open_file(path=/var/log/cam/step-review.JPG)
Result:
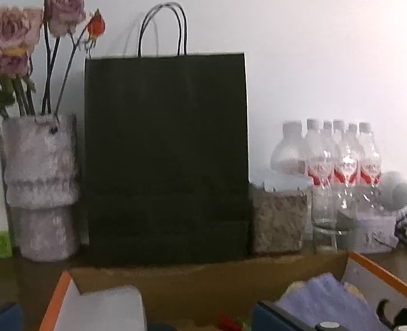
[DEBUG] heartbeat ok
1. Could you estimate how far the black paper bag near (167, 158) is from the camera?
The camera is 556 millimeters from the black paper bag near (167, 158).
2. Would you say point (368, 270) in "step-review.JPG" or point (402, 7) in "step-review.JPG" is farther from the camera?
I'd go with point (402, 7) in "step-review.JPG".
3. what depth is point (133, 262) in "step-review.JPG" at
Maybe 561 millimeters.
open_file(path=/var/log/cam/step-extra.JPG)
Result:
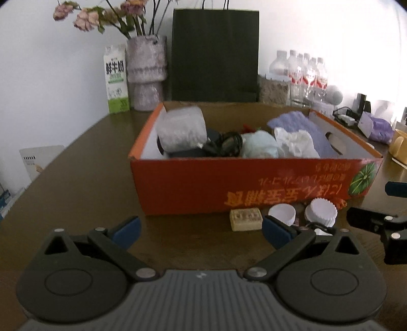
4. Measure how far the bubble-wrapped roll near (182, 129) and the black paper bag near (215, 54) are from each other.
approx 353 millimeters
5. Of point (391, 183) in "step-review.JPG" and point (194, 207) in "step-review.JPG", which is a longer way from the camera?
It's point (391, 183) in "step-review.JPG".
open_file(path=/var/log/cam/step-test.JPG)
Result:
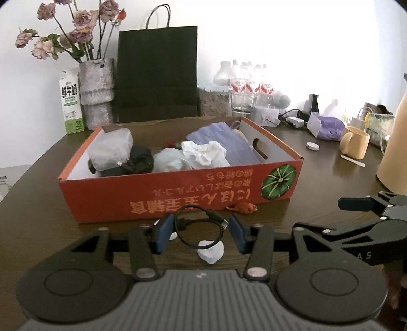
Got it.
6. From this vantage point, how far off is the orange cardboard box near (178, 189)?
It's about 219 millimeters away.
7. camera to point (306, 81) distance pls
It's 707 millimeters away.
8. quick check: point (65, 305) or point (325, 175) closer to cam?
Point (65, 305), by the look of it.
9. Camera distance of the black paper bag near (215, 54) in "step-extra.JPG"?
Roughly 475 millimeters from the viewpoint.
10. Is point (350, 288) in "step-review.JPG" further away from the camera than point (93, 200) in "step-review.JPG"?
No.
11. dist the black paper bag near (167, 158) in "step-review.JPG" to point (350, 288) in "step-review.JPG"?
It's about 331 millimeters.
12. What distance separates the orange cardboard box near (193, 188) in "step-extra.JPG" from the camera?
Estimated at 178 millimeters.
